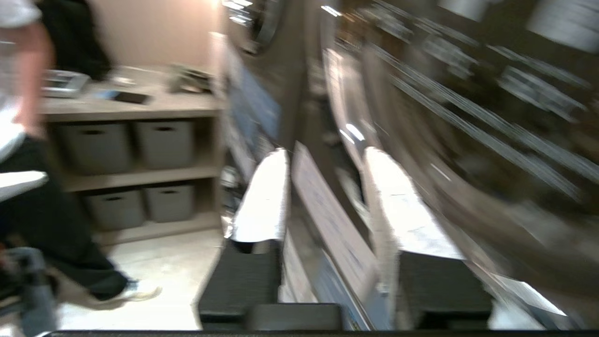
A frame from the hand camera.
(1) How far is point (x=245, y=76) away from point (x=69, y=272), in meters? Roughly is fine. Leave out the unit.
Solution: 1.05
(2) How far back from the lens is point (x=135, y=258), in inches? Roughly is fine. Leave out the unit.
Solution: 65
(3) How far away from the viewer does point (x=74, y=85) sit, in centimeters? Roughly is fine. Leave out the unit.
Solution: 125
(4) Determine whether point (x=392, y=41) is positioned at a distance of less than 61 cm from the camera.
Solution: yes
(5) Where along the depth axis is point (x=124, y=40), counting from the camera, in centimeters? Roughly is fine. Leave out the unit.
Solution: 150
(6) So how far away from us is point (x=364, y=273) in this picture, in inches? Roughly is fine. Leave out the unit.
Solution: 16
